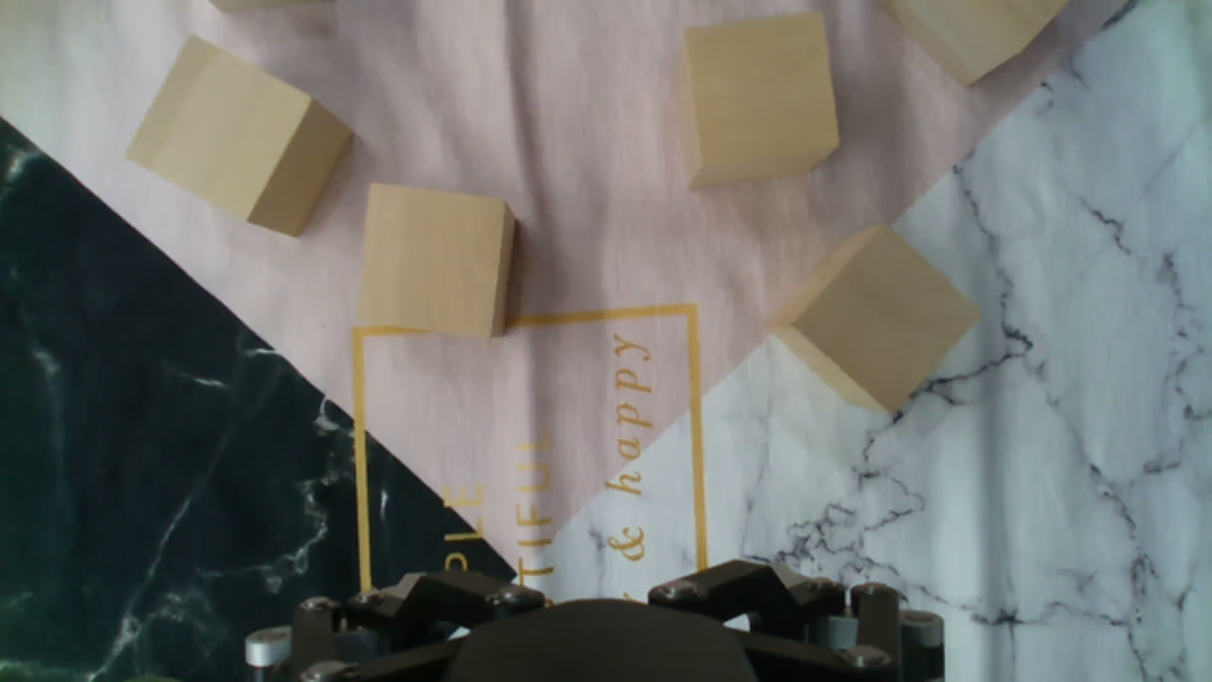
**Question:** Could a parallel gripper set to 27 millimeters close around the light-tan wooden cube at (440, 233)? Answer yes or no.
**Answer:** No

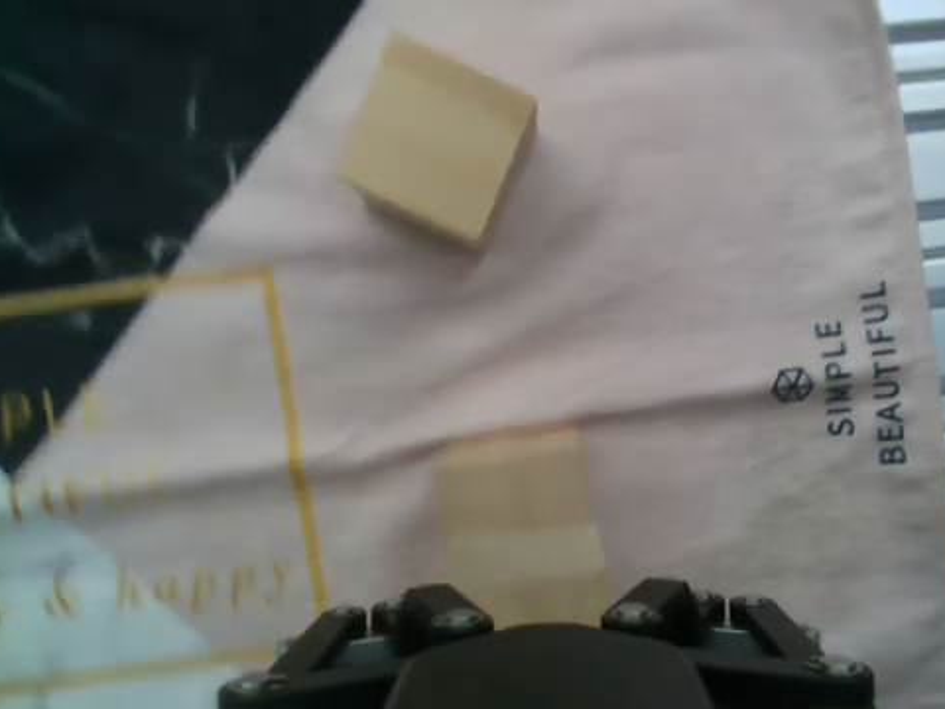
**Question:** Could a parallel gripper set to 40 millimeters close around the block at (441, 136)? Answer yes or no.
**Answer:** No

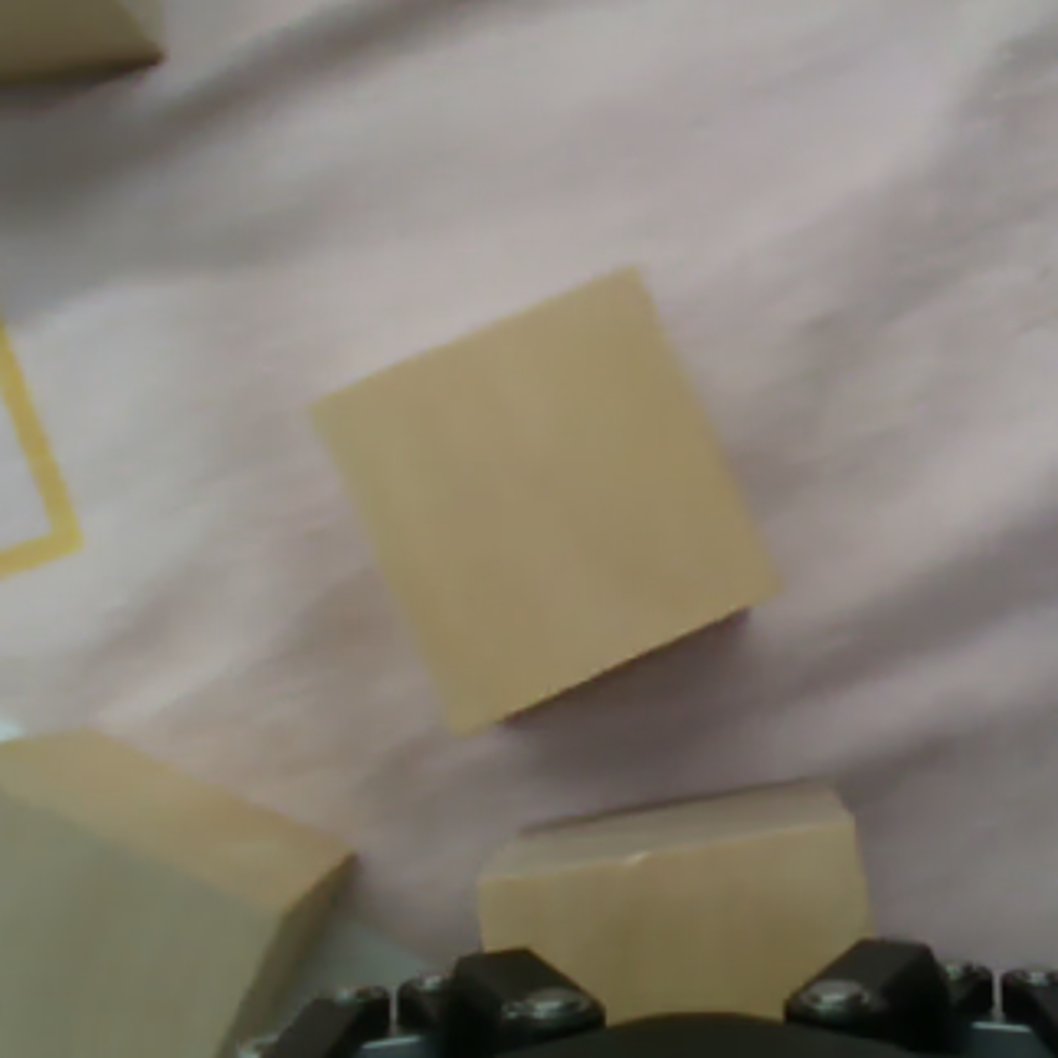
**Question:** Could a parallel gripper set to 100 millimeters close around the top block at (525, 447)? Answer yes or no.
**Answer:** Yes

